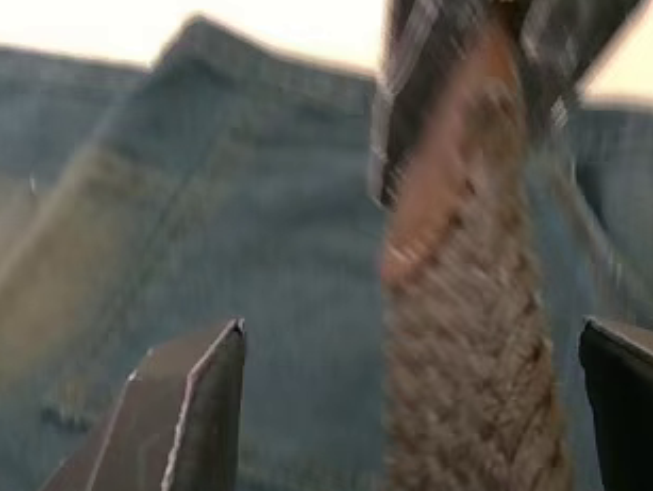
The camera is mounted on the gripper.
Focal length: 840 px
> Calculate the distance from the spot at pixel column 590, row 273 to the spot at pixel column 551, row 54.
A: 0.135 meters
B: 0.266 meters
C: 0.526 meters
D: 0.068 meters
A
> What distance is the spot at pixel column 590, row 273 from the camera at?
A: 0.240 meters
B: 0.348 meters
A
> Find the depth of the spot at pixel column 152, row 156.
A: 0.570 meters
B: 0.185 meters
C: 0.106 meters
D: 0.325 meters
D
> what depth is the spot at pixel column 543, row 5 at
A: 0.225 meters
B: 0.816 meters
C: 0.118 meters
D: 0.428 meters
C
> How far apart, point to point, are the spot at pixel column 152, row 156 and the spot at pixel column 543, row 5?
A: 0.228 meters
B: 0.347 meters
A
> Looking at this photo, what's the depth of the spot at pixel column 551, row 54?
A: 0.047 meters
B: 0.074 meters
C: 0.118 meters
D: 0.188 meters
C
> Verify: the spot at pixel column 398, row 489 has smaller depth from the camera than the spot at pixel column 218, row 305.
A: Yes
B: No
A
> What's the as-the-crow-flies distance from the spot at pixel column 218, row 305 to the spot at pixel column 398, row 489?
A: 0.080 meters
B: 0.329 meters
C: 0.128 meters
D: 0.206 meters
D
